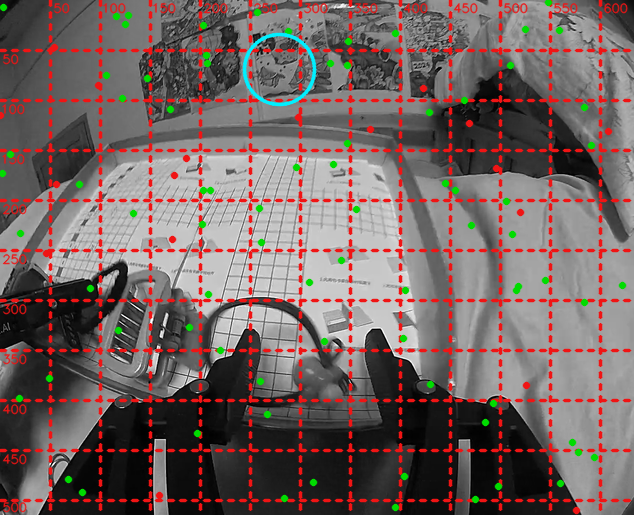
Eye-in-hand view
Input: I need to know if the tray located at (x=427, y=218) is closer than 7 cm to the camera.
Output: No.
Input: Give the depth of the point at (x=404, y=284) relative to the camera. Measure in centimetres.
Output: 16.7
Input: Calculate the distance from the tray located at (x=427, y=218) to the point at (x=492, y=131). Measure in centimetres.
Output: 64.0
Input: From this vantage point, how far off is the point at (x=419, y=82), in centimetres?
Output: 75.0
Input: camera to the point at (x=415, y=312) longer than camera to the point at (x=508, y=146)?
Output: No.
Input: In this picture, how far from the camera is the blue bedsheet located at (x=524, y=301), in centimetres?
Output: 12.6
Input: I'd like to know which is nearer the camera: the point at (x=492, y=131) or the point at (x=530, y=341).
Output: point at (x=530, y=341)
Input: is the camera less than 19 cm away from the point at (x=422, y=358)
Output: Yes.
